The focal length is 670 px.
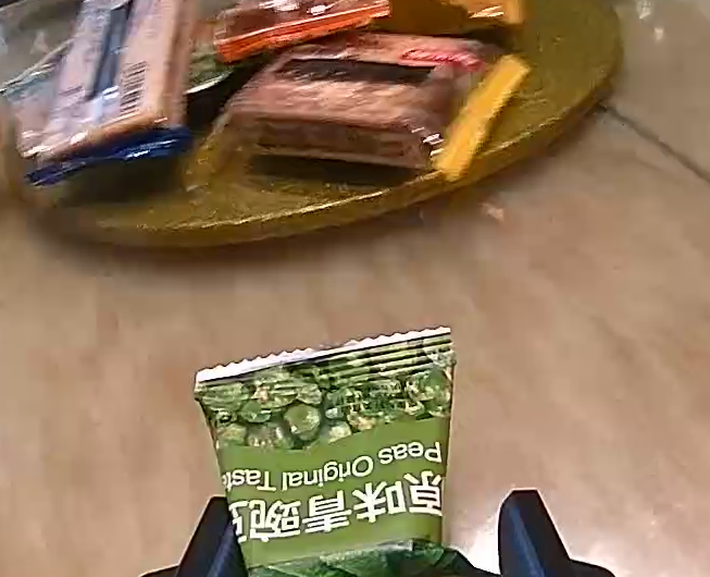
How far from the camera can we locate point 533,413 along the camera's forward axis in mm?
173

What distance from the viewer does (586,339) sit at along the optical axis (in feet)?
0.61

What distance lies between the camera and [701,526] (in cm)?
13.9

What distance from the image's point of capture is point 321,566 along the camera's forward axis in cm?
9.8

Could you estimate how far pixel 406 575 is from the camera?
0.322ft

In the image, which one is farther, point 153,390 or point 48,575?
point 153,390

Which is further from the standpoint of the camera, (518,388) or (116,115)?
(116,115)

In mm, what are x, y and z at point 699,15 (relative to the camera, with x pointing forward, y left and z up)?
(323, -194, 159)

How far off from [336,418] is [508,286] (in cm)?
10.8

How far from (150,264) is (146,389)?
62mm

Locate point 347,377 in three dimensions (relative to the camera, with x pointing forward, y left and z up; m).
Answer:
(0.122, 0.001, -0.016)

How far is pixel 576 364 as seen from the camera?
0.597 ft

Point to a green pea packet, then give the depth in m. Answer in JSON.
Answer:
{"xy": [336, 461], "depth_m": 0.109}

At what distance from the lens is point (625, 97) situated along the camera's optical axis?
27.3cm

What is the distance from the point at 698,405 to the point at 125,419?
0.554 feet

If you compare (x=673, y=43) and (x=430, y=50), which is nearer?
(x=430, y=50)

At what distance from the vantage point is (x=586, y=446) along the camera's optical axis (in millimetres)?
162

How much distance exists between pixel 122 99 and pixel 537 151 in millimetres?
160
